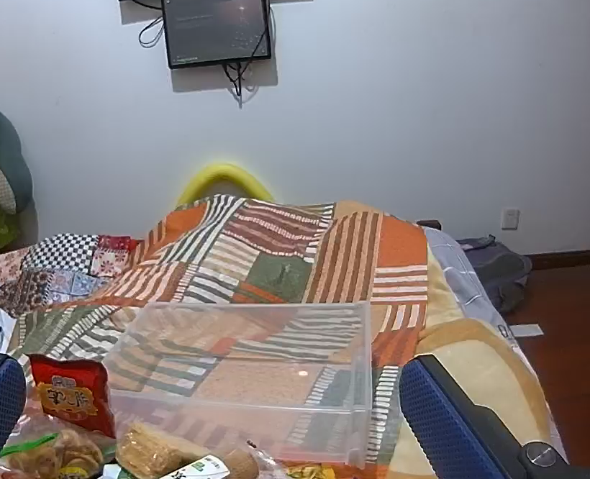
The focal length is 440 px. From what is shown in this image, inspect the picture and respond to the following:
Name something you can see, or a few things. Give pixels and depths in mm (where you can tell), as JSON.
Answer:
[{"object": "clear plastic bin", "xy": [247, 379]}, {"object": "red chip bag", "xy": [70, 393], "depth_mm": 332}]

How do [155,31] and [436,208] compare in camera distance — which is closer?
[155,31]

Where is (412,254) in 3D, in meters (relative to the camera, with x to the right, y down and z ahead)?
(0.229, 0.030, 0.844)

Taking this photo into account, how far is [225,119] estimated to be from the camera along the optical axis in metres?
1.71

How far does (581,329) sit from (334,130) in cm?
128.8

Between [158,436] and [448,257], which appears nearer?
[158,436]

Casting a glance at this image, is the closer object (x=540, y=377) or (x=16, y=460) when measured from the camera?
(x=16, y=460)

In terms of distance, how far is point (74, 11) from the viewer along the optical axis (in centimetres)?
151.8

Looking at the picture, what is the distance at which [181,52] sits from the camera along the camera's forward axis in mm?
1535

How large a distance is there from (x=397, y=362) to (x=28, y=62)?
191.1 centimetres

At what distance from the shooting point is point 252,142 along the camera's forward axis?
175.0cm

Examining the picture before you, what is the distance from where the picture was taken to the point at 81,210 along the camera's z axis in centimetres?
182.8

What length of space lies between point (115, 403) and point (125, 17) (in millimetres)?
1664

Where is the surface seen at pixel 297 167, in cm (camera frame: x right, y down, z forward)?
(1.3, -29.1, 179.0)

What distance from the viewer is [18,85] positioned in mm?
1612

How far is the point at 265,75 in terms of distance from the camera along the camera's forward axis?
1.65 metres

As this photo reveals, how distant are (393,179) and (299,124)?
0.45 metres

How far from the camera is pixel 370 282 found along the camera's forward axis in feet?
2.68
